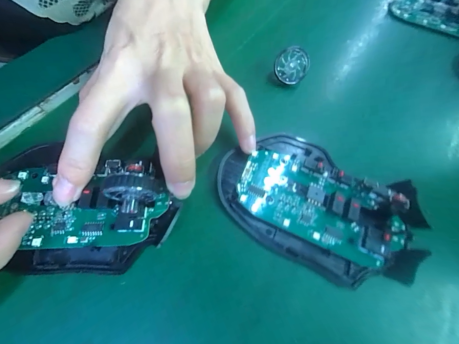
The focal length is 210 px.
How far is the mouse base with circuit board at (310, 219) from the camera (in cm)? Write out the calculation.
Edge pixels: (216, 173), (429, 254)
True size ≈ 13.3 cm
Apparent size = sqrt((429 - 216)^2 + (254 - 173)^2) = 228 px
Distance from the camera = focal length * true size / apparent size = 210 * 13.3 / 228 = 12.2 cm
